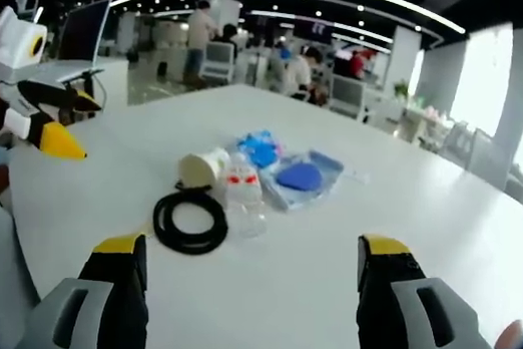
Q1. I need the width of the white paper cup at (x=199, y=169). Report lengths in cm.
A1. 5.1 centimeters.

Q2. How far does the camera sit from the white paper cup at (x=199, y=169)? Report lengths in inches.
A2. 12.7 inches.

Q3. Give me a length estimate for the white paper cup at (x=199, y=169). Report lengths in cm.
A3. 8.0 centimeters.

